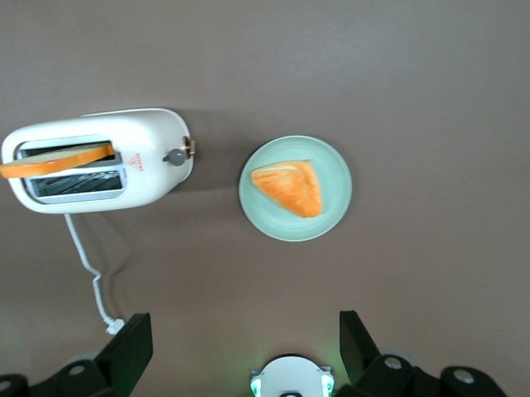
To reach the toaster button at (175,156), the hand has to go left.
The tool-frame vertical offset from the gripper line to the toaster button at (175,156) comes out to 7.5 cm up.
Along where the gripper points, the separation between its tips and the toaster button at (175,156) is 29.7 cm.
